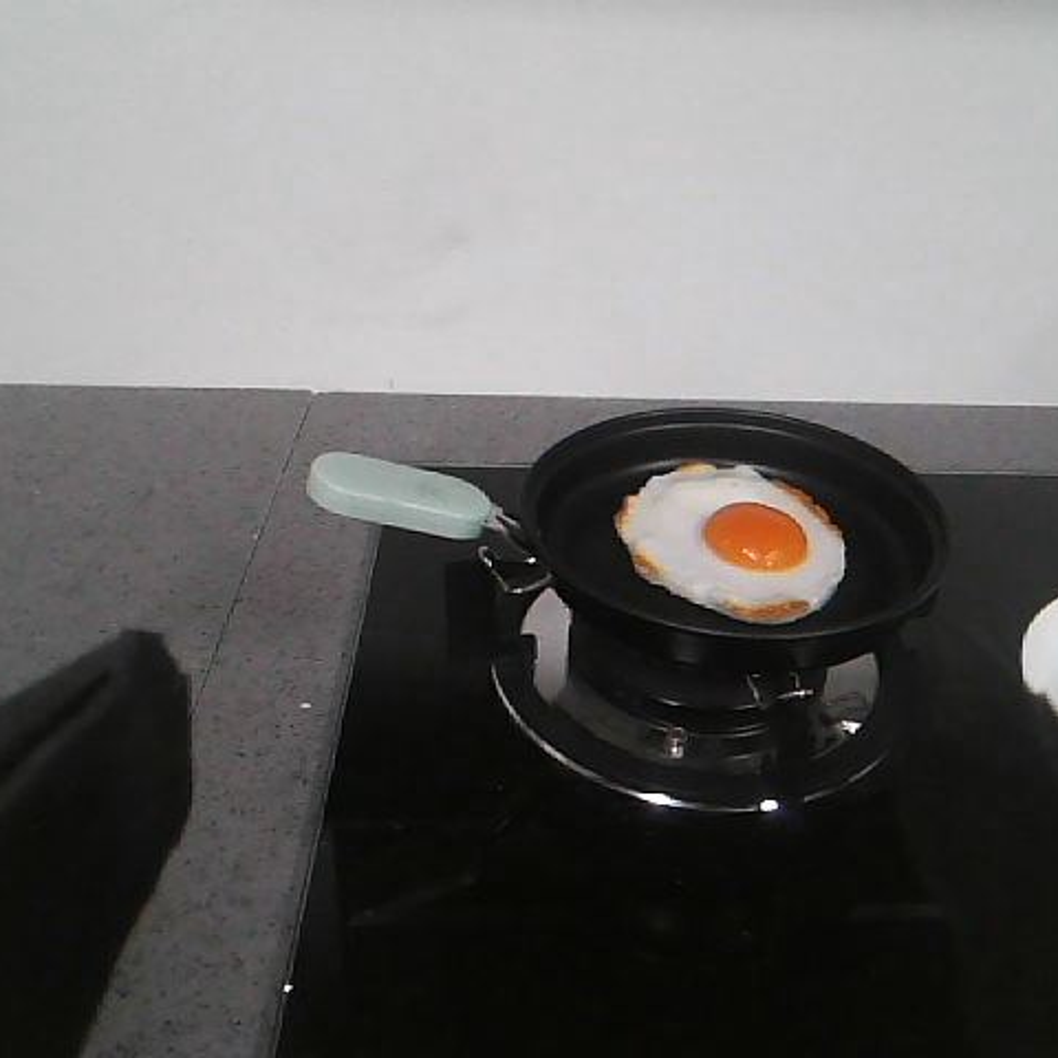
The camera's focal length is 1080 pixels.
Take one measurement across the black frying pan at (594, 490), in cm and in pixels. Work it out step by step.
True span ≈ 22.8 cm
Edge pixels: (312, 484), (941, 566)
Apparent span = √((941 - 312)² + (566 - 484)²) = 634 px
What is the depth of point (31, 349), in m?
0.67
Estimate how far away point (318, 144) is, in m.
0.62
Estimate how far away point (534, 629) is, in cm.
46.9
